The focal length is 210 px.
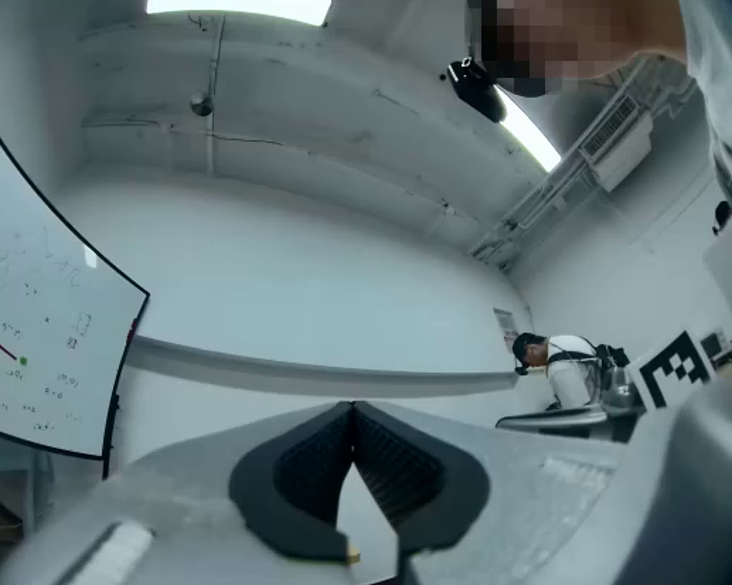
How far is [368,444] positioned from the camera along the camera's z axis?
89 mm

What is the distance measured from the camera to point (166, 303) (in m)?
0.878

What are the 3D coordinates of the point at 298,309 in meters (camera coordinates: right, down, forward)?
(-0.407, 0.104, 1.234)

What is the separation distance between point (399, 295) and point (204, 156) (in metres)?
2.084

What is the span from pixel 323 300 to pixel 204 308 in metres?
0.710

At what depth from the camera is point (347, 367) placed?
117.3cm

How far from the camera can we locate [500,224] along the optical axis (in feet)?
7.064

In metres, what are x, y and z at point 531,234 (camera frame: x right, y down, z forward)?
(2.165, -0.739, 2.395)

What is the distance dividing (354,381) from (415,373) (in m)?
0.405

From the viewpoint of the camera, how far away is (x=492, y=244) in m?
2.476

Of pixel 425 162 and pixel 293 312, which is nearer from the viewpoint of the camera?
pixel 293 312

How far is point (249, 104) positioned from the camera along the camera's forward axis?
1262mm

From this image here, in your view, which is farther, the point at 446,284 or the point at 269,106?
the point at 446,284

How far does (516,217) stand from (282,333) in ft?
8.481

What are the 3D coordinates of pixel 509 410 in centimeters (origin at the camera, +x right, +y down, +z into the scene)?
(139.5, 112.2, 173.4)

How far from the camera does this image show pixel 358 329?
4.401 ft

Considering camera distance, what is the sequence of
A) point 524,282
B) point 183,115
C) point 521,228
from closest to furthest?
point 183,115
point 521,228
point 524,282

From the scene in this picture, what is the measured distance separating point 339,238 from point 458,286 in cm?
127.1

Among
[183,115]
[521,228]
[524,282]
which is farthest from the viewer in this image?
[524,282]

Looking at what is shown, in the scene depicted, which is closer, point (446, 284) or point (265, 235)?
point (265, 235)

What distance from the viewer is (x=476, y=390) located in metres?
1.693

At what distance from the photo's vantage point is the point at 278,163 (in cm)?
158.0

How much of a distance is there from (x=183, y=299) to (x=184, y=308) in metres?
0.056
